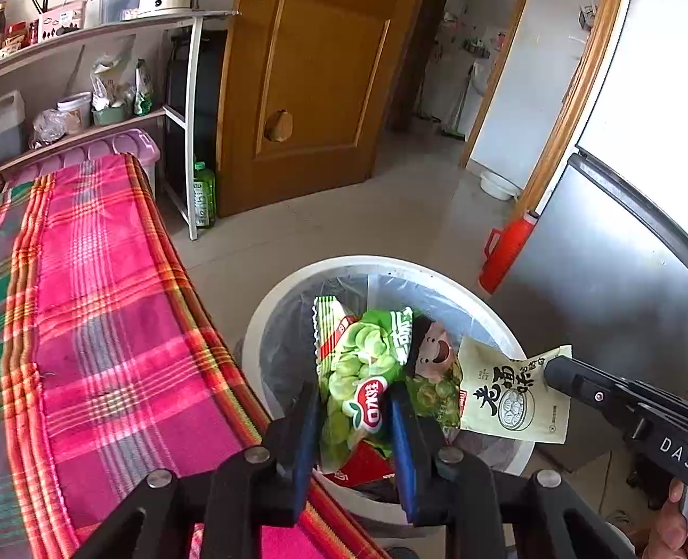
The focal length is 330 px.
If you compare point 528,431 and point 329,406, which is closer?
point 329,406

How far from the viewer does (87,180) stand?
0.878 feet

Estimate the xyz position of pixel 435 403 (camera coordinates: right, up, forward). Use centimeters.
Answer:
(3.8, -5.1, 12.6)

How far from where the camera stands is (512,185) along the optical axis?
201.0 cm

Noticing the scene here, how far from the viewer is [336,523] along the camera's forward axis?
0.109m

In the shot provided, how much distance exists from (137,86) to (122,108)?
0.283ft

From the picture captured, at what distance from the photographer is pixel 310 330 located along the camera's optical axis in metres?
0.320

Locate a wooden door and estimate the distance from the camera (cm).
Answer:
[315, 74], 99.6 cm

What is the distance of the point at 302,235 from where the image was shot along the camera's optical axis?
3.776 ft

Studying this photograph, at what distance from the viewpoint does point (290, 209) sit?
126.7 centimetres

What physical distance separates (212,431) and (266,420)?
27 mm

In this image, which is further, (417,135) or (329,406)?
(417,135)

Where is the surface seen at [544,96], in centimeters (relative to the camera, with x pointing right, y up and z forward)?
(129.7, 125.0, 162.2)

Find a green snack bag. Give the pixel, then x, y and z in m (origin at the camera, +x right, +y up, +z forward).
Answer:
(363,372), at (0.007, -0.033, 0.112)

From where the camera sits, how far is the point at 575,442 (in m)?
0.569

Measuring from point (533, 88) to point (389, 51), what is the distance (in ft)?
4.042

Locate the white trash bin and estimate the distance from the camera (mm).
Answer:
[304,276], 279 mm

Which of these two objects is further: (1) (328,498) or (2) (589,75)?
(2) (589,75)

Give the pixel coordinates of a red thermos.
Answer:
[509, 250]

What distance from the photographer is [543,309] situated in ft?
1.892

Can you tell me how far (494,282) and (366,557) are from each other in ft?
3.652

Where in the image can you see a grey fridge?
[650,207]
